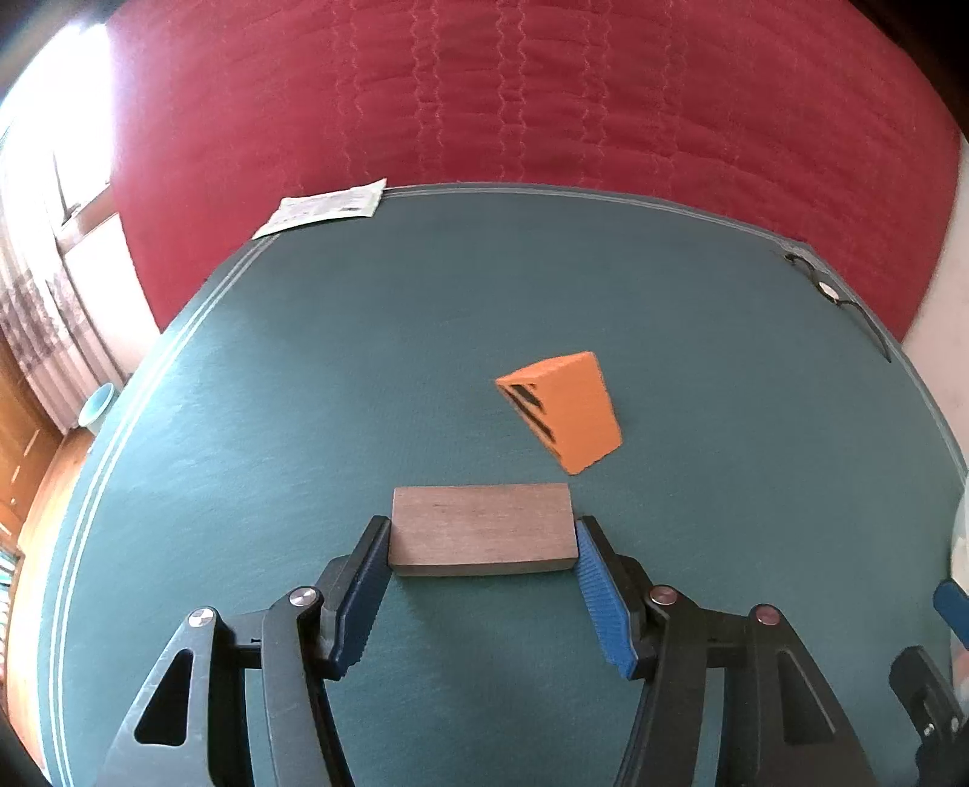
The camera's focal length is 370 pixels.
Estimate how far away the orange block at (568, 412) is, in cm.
15.2
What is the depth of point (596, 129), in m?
0.333
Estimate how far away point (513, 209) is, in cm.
32.0
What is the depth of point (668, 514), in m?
0.131
